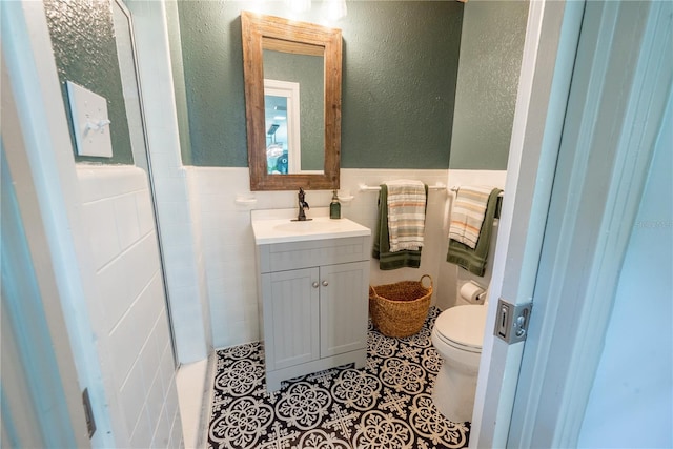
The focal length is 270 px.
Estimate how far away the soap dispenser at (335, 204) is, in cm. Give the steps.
Endpoints: (334, 190), (335, 219)
Real size: about 19.2 cm
Size in the image = sqrt((335 - 334)^2 + (219 - 190)^2) = 29 px
Depth = focal length * real size / size in the image = 270 * 19.2 / 29 = 178.8 cm
